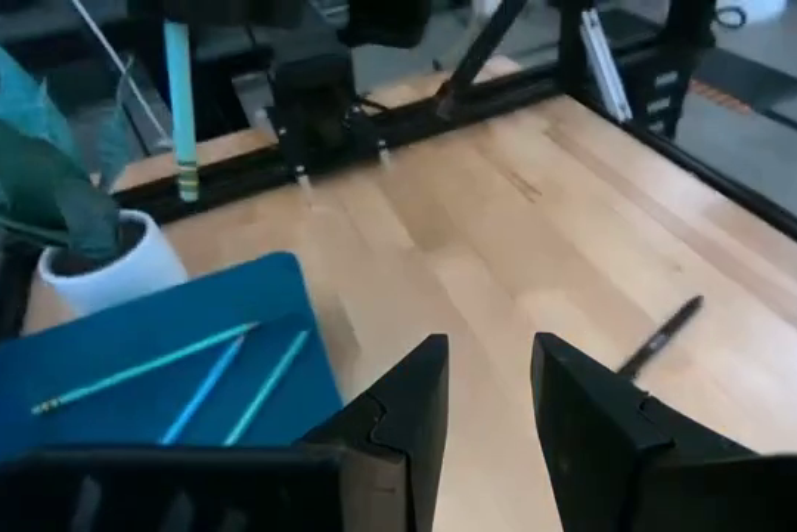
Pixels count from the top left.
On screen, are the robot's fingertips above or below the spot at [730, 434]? above
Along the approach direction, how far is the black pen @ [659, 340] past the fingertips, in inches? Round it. 10 inches
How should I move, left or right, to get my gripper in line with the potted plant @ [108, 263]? left
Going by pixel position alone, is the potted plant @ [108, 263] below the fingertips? no
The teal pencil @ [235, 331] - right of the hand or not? no
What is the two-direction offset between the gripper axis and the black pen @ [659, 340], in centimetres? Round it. right: 16 centimetres, down: 13 centimetres
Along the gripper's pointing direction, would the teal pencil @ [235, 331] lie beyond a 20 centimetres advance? yes
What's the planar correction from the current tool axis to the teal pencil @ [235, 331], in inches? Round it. left: 8 inches, down: 6 inches
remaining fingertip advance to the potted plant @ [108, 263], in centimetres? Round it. 30 centimetres
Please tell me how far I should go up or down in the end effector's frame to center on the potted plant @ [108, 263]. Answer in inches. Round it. down: 3 inches
